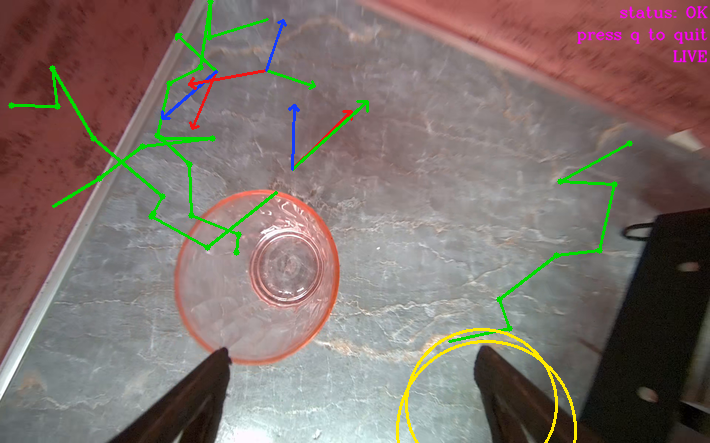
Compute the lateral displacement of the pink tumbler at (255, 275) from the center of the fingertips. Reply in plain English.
8.1 cm left.
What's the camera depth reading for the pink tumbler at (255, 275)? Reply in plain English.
Roughly 21.6 cm from the viewpoint.
